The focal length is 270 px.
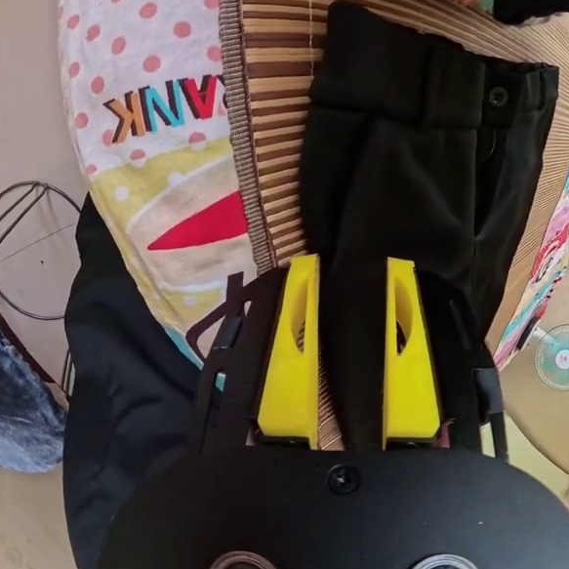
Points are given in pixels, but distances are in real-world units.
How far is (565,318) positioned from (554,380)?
432 millimetres

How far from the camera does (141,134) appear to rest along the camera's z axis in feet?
0.409

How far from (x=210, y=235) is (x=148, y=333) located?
14.8 centimetres

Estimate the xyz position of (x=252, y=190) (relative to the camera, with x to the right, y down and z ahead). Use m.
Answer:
(-0.021, -0.056, 0.164)

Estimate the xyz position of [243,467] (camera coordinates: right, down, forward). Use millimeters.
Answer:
(-11, 40, 54)

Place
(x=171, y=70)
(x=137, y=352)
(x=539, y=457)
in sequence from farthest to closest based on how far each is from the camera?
1. (x=539, y=457)
2. (x=137, y=352)
3. (x=171, y=70)

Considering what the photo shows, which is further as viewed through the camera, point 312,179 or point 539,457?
point 539,457

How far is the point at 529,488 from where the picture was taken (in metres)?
0.034

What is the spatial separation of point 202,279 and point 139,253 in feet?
0.142

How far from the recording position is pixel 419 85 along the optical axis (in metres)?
0.142

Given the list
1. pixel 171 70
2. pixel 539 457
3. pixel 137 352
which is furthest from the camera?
pixel 539 457

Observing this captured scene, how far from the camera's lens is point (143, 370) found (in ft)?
0.801

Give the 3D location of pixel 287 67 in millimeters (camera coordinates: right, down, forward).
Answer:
(-5, -123, 130)

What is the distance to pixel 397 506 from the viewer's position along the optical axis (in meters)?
0.041

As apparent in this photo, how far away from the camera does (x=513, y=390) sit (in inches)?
65.28

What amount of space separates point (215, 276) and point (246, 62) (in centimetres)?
12.8

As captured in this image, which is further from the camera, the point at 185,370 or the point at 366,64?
the point at 185,370

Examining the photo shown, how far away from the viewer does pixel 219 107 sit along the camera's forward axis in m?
0.130

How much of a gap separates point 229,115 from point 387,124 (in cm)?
10.3

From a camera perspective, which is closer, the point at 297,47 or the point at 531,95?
the point at 297,47

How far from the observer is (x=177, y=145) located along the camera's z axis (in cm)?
13.3

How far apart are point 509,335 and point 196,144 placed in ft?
4.389

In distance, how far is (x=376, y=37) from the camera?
119mm
